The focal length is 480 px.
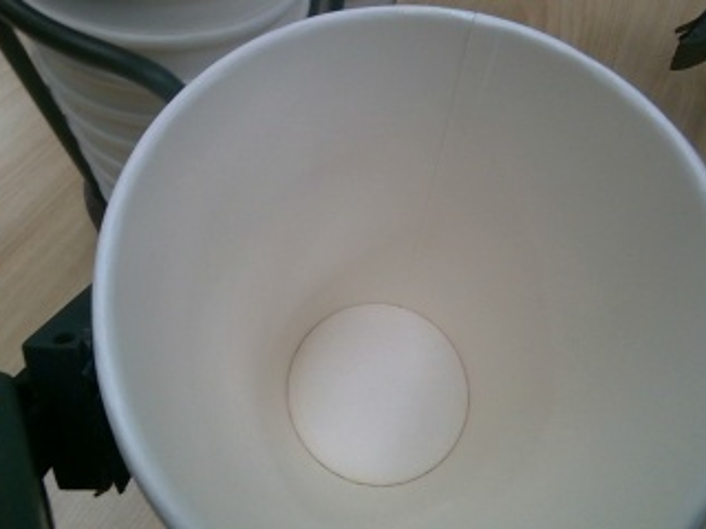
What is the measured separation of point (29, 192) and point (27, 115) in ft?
0.166

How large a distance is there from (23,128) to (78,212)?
0.063 metres

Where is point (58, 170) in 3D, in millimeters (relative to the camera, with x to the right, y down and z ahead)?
(-149, -47, 234)

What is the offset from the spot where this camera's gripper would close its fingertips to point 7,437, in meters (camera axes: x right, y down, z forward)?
(-0.045, 0.018, -0.058)

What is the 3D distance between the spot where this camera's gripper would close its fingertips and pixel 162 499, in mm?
70

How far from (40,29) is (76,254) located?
13.5 centimetres

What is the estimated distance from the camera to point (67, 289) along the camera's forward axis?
20.8 cm

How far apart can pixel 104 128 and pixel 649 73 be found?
0.376 m

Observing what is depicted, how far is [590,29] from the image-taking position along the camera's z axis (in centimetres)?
37.0

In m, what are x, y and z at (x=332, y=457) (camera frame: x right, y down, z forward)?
(-0.006, 0.055, 0.135)

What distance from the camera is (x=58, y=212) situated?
8.80 inches

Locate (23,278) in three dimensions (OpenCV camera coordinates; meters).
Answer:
(-0.148, 0.006, 0.206)

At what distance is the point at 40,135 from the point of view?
0.241 m

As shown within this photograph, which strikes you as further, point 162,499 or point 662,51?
point 662,51

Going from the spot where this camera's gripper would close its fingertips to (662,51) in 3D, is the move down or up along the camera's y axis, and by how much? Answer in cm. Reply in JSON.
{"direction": "up", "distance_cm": 16.4}

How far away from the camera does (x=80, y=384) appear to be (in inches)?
2.55

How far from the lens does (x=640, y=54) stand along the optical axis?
36.7 cm

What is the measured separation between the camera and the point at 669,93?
0.351 meters

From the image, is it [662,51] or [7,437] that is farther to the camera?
[662,51]

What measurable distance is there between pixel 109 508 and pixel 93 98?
14.6 cm

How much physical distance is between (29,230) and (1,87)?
0.097 m

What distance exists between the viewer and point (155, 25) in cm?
11.1

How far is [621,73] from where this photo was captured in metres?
0.351
